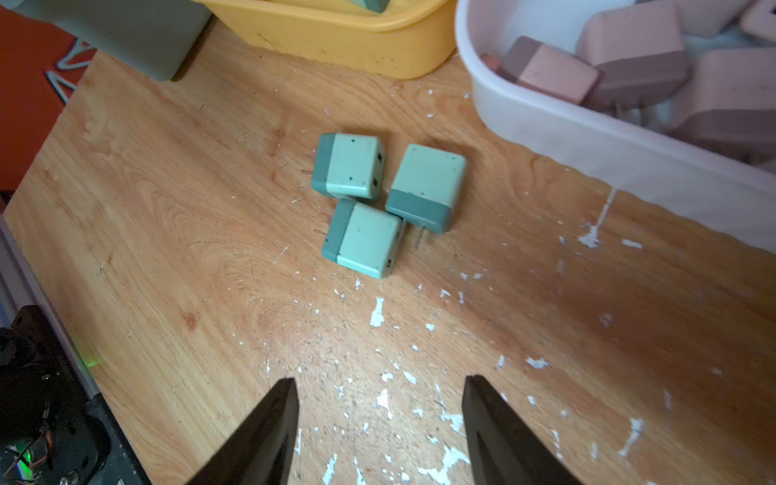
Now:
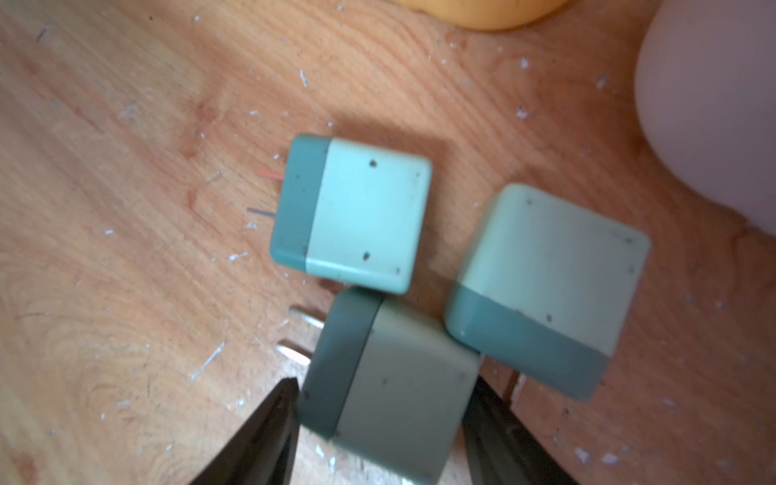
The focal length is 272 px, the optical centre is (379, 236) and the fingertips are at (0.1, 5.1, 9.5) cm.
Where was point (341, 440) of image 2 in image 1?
[341, 257]
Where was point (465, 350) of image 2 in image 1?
[393, 216]
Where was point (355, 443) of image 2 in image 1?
[346, 257]
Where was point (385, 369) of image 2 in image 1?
[359, 225]
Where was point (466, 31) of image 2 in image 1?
[401, 80]
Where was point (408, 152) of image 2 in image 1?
[370, 135]
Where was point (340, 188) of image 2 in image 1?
[339, 152]
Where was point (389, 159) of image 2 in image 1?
[359, 138]
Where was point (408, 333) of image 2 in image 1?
[368, 210]
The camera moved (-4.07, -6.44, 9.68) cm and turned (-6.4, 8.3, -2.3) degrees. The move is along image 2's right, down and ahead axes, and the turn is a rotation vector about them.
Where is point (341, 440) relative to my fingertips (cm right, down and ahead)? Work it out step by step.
Match in image 1: (341, 257)
Lens distortion: small
Corrected for the turn = (341, 257) rotated by (6.4, -8.3, 2.3) degrees = (300, 224)
Disparity in y = 224 - 440 = -216 px
Pixels from centre = 224 - 236 = -12 px
Depth = (focal length * move down - pixels from centre * move ahead) / disparity = (272 * (-6.44) - (-12) * 9.68) / (-216) = (-1751.68 - (-116.16)) / (-216) = -1635.52 / (-216) = 7.6 cm
Right of the camera ~ -1.1 cm
Down from the camera ~ 5.3 cm
From the fingertips = (right, down, depth) - fingertips = (-1.1, 5.3, 7.6) - (0.1, 5.1, 9.5) = (-1.2, 0.2, -1.9) cm
If I closed now, would that point be between the fingertips? yes
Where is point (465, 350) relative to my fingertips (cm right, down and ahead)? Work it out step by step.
Match in image 1: (393, 216)
Lens distortion: small
Corrected for the turn = (393, 216) rotated by (6.4, -8.3, 2.3) degrees = (355, 185)
Disparity in y = 185 - 350 = -165 px
Pixels from centre = 185 - 236 = -51 px
Depth = (focal length * move down - pixels from centre * move ahead) / disparity = (272 * (-6.44) - (-51) * 9.68) / (-165) = (-1751.68 - (-493.68)) / (-165) = -1258 / (-165) = 7.6 cm
Right of the camera ~ 2.4 cm
Down from the camera ~ 3.0 cm
From the fingertips = (right, down, depth) - fingertips = (2.4, 3.0, 7.6) - (0.1, 5.1, 9.5) = (2.3, -2.1, -1.9) cm
If I closed now, would that point be between the fingertips? no
